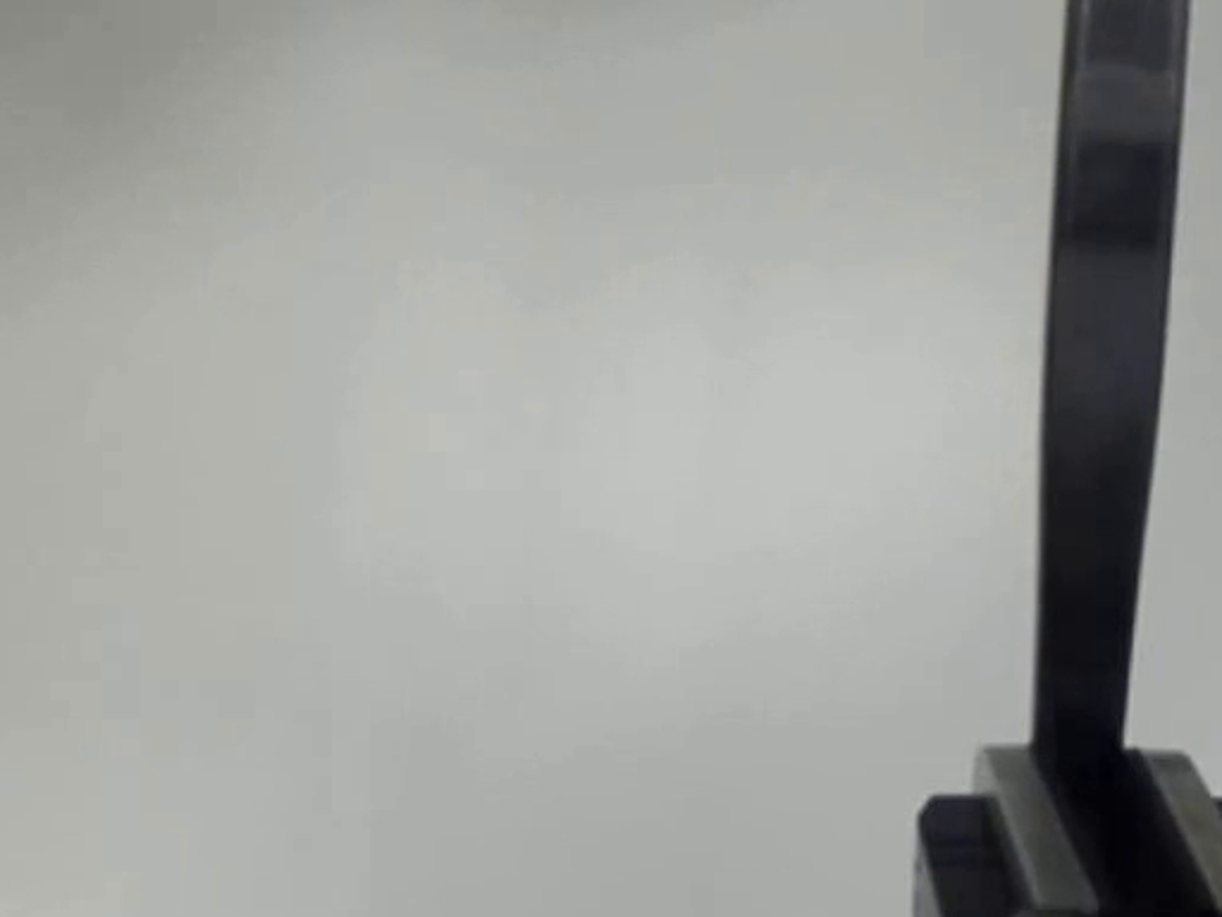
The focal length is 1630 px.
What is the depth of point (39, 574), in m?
0.150
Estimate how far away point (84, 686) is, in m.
0.158
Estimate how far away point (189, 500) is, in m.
0.163
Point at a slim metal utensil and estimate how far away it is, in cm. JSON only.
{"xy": [1118, 256], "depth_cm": 14.9}
